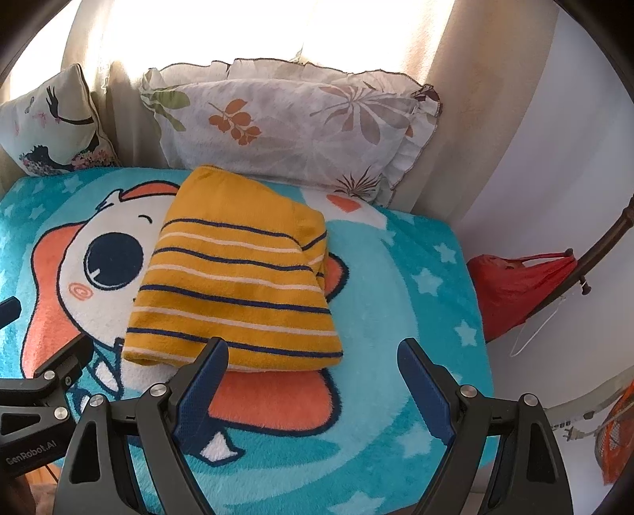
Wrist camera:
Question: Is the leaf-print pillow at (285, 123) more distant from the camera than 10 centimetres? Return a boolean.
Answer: true

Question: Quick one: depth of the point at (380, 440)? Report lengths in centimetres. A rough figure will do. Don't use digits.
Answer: twenty-two centimetres

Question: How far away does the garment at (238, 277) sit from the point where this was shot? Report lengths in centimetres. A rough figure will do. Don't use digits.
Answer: twenty-three centimetres

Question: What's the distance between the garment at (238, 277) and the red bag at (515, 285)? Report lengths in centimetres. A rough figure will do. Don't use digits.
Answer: sixty-two centimetres

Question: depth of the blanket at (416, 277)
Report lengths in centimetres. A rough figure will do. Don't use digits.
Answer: thirty-seven centimetres

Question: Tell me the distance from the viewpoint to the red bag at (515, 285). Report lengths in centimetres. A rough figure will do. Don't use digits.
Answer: forty-five centimetres

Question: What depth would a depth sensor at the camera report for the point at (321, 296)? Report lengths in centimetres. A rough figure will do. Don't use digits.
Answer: twenty-four centimetres

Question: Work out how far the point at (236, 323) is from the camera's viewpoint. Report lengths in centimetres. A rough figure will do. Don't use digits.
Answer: twenty-one centimetres

